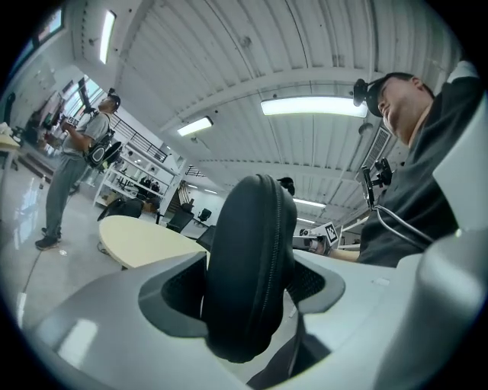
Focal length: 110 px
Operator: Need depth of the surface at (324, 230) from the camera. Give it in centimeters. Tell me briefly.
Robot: 31 centimetres.
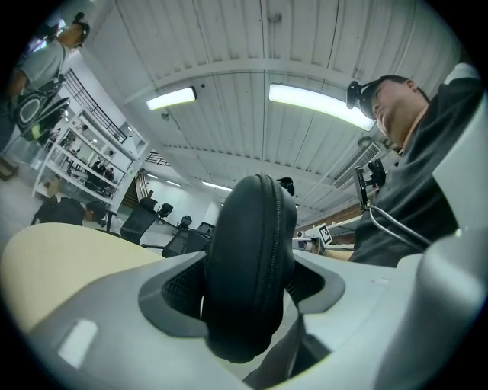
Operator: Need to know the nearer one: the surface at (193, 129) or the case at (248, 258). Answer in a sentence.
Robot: The case at (248, 258) sits closer.
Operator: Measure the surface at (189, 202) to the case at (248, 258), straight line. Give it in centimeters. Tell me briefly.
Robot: ~616 centimetres
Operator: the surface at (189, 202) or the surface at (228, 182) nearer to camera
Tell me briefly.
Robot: The surface at (228, 182), by the look of it.
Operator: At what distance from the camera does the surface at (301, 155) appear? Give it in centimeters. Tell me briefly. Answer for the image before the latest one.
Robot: Somewhere near 227 centimetres.
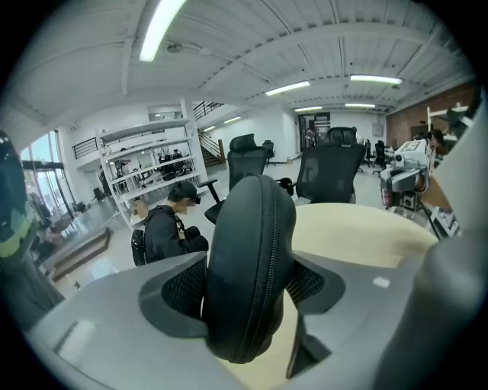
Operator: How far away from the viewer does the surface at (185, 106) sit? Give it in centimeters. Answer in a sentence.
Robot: The camera is 234 centimetres from the surface at (185, 106).
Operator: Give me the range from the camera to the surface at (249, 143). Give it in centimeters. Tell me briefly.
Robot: Looks like 110 centimetres.
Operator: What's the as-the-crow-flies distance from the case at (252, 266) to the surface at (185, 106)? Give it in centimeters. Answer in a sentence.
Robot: I get 360 centimetres.
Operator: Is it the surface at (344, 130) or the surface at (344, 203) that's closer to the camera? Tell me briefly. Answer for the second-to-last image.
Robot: Closer: the surface at (344, 130)
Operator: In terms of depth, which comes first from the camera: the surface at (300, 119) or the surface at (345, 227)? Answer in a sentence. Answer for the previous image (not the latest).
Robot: The surface at (300, 119) is in front.
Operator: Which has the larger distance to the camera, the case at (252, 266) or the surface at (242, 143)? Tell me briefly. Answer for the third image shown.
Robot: The surface at (242, 143), I'd say.
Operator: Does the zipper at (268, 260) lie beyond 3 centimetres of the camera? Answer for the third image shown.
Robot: yes
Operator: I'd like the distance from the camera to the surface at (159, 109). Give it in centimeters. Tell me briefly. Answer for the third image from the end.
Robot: About 217 centimetres from the camera.
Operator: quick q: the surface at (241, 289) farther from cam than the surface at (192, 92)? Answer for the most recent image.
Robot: no
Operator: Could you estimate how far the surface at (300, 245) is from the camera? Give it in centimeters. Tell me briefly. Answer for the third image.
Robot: 35 centimetres, roughly.
